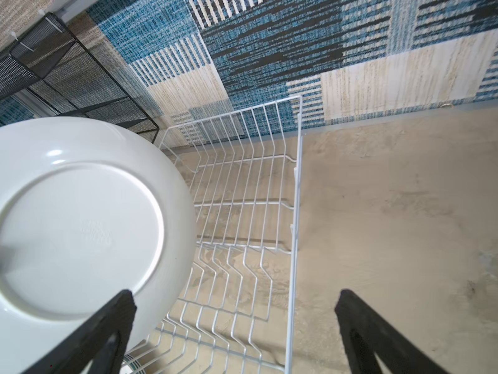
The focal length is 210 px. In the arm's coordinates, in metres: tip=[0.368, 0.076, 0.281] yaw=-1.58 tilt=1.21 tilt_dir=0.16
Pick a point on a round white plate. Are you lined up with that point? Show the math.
Round white plate: pixel (62, 194)
Spot straight below the gripper: (312, 351)
Gap right in the picture: about -0.139 m
Gap up in the picture: about 0.083 m
Picture right, in the arm's axes = (cos(yaw), sin(yaw)) = (cos(-1.58), sin(-1.58)) = (-0.009, -1.000)
Picture up, in the arm's axes = (-sin(yaw), cos(yaw)) = (1.000, -0.009)
Move = gap right * picture right + gap up * picture up = -0.139 * (-0.009, -1.000) + 0.083 * (1.000, -0.009) = (0.084, 0.138) m
Goal = tip + move = (0.368, 0.076) + (0.084, 0.138) = (0.452, 0.214) m
Length of the move = sqrt(0.084^2 + 0.138^2) = 0.162 m
Lined up (within 0.02 m)? 0.162 >= 0.02, so no
